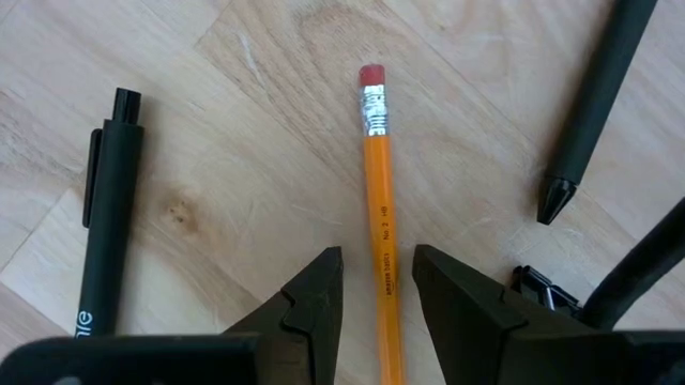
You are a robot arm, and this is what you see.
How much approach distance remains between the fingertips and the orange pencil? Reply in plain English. Roughly 0.3 in ahead of the tips.
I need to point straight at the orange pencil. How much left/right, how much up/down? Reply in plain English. 0.1 in left and 2.1 in up should do it.
